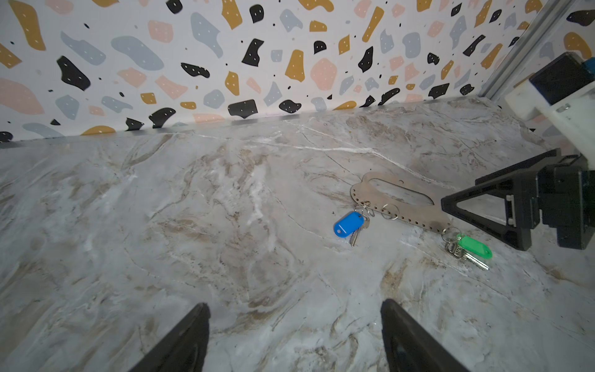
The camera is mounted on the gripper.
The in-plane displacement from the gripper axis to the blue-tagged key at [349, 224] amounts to 8 centimeters to the right and 8 centimeters down.
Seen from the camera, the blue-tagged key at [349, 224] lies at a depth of 29 centimeters.
